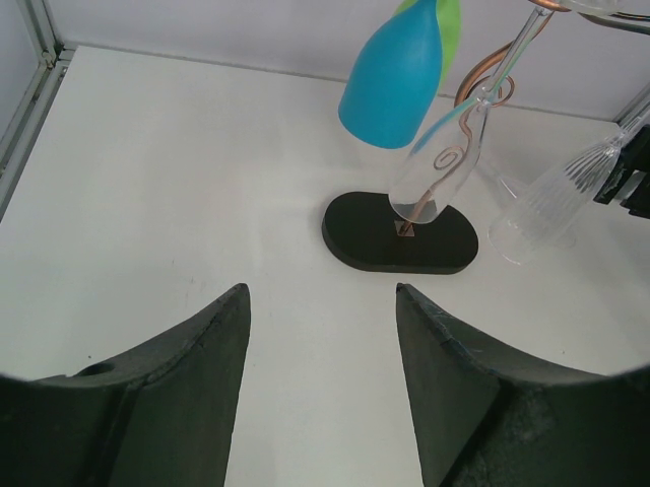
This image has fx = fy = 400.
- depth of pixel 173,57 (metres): 0.677
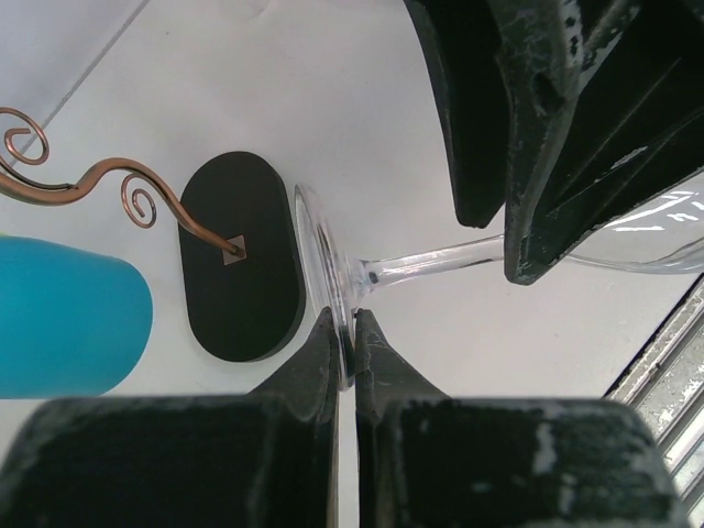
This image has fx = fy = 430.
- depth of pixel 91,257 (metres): 0.226
